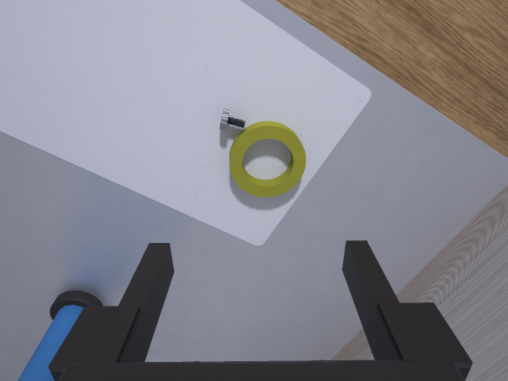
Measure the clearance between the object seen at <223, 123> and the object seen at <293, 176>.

0.5 centimetres

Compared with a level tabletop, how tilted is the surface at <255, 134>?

1°

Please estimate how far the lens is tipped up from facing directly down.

28°

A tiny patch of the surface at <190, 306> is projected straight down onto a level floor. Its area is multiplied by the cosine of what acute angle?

0°

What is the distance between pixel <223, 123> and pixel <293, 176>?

13.2 centimetres

